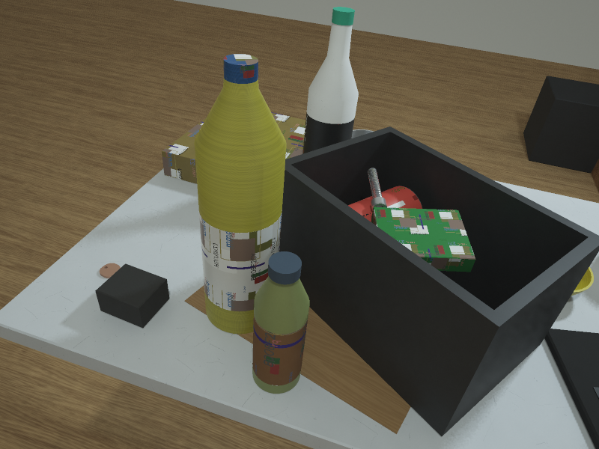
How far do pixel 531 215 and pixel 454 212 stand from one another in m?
0.081

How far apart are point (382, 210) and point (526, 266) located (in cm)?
18.1

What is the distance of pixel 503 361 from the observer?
0.460m

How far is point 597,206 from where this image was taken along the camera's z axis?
842 mm

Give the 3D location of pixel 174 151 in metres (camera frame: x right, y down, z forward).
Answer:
(-0.216, -0.126, 0.784)

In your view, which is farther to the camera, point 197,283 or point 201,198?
point 197,283

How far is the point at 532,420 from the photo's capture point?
486 mm

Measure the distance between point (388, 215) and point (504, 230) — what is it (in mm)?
142

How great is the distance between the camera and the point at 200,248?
66.4cm

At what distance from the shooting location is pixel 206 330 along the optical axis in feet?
1.793

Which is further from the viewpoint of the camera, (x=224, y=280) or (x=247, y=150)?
(x=224, y=280)

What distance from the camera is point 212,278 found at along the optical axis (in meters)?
0.503

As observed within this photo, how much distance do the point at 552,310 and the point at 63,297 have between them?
57.2cm

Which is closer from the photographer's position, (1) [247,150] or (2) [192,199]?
(1) [247,150]

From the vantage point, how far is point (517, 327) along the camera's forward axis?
0.410 meters

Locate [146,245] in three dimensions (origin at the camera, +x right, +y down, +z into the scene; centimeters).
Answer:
(-22.2, 3.0, 66.0)

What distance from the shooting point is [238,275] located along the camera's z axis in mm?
486

